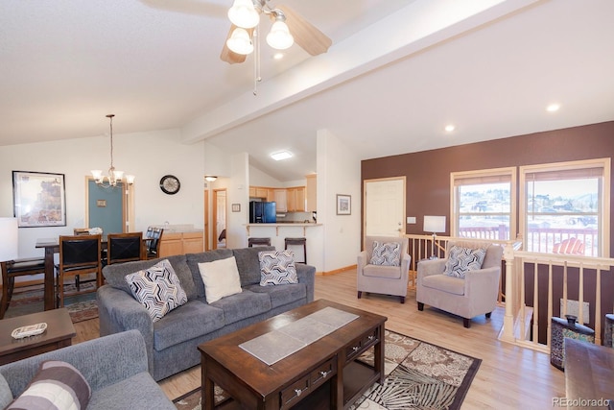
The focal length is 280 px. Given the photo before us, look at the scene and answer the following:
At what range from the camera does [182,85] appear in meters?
3.57

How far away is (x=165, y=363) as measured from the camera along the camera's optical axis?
2082mm

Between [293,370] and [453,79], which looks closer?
[293,370]

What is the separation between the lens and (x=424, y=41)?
2572 mm

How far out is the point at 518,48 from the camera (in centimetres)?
296

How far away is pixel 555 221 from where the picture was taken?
176 inches

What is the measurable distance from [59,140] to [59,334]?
5.01 m

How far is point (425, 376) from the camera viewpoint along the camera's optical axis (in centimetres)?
220

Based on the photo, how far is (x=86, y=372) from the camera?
134 cm

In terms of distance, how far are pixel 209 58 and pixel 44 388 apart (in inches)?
116

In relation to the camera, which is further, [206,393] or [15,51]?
[15,51]

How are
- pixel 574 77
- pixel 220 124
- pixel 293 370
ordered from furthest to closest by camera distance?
1. pixel 220 124
2. pixel 574 77
3. pixel 293 370

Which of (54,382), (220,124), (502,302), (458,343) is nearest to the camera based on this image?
(54,382)

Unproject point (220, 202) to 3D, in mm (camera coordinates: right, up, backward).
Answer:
(-2684, 89, -8523)

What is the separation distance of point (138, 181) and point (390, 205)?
5.57 m

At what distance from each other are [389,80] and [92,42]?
3309 millimetres

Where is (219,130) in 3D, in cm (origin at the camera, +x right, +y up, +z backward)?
(-171, 146, -538)

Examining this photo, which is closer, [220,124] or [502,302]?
[502,302]

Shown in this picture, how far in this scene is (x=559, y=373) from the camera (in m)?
2.22

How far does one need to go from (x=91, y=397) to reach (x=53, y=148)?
5.49m

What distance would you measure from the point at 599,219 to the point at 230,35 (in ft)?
18.3

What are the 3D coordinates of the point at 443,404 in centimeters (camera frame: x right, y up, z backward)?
(94, -137, -190)

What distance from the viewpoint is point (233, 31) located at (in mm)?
1697
